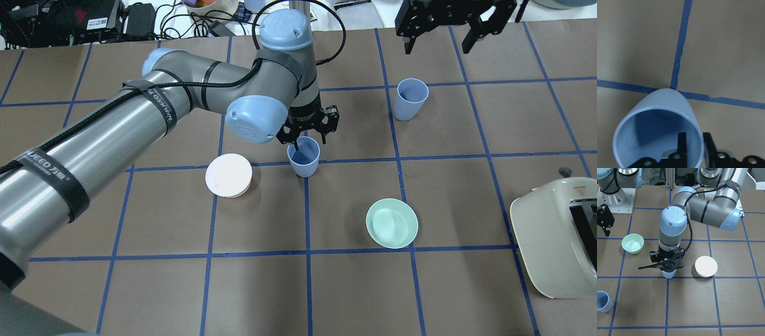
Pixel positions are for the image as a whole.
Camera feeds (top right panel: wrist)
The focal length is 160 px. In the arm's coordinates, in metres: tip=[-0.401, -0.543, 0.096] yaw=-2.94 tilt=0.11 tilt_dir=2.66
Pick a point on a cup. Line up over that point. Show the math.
Cup: at (656, 122)
Where the gripper would land: (691, 134)
Gap right in the image ≈ -0.043 m
Gap up in the image ≈ -0.010 m, after correcting for the viewing angle (in raw pixels, the point is above the landing spot)
Image right, in the arm's axes = (cos(yaw), sin(yaw)) = (cos(-2.94), sin(-2.94)) = (-0.980, -0.200)
Image up, in the arm's axes = (-sin(yaw), cos(yaw)) = (0.200, -0.980)
Move = gap right × image right + gap up × image up = -0.043 × (-0.980, -0.200) + (-0.010) × (0.200, -0.980) = (0.040, 0.018) m
Goal = tip + move = (-0.401, -0.543) + (0.040, 0.018) = (-0.361, -0.525) m
Distance to move = √(0.040² + 0.018²) = 0.044 m
Lined up before the move (within 0.02 m)? 0.044 ≥ 0.02, so no
